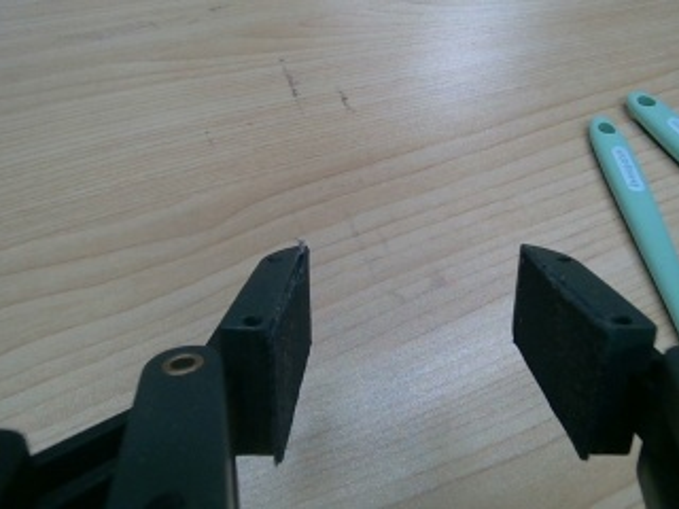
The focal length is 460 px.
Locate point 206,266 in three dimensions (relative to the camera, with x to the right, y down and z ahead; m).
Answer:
(-0.048, 0.004, 0.171)

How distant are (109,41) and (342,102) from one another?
0.420 feet

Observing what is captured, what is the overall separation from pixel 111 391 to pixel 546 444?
135 mm

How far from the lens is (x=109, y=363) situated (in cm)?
15.3

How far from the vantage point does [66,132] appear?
20.8cm

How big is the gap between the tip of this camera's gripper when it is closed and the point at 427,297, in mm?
52

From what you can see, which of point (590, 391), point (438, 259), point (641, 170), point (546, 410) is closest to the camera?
point (590, 391)

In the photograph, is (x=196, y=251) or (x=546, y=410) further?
(x=196, y=251)

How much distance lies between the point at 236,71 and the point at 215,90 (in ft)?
0.053

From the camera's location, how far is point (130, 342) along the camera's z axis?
156 mm

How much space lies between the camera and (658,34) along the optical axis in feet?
0.787

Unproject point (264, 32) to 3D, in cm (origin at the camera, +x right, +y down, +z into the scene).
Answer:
(-3.9, -11.6, 24.3)

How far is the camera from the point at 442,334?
0.506 feet

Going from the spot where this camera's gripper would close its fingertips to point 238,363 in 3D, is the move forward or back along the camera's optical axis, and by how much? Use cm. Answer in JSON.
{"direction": "back", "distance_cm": 4.0}

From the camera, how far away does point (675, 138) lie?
190mm

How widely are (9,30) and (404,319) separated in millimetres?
253

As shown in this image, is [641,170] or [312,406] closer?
[312,406]

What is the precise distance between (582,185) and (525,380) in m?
0.091

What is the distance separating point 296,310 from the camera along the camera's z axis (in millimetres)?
89

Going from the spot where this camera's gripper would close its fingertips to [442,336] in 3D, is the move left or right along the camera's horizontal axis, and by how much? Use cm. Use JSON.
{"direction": "right", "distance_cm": 1.9}

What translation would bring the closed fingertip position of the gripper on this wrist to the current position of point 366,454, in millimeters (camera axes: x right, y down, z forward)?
(-8, 52, 23)

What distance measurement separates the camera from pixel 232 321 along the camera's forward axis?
2.92 inches

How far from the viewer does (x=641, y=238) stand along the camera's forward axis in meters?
0.166

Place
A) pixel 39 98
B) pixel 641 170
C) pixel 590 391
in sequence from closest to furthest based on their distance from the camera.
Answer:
pixel 590 391, pixel 641 170, pixel 39 98

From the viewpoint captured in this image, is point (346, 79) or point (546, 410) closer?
point (546, 410)

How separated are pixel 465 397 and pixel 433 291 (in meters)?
0.038

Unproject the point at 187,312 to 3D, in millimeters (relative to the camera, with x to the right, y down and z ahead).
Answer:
(-52, 20, 161)
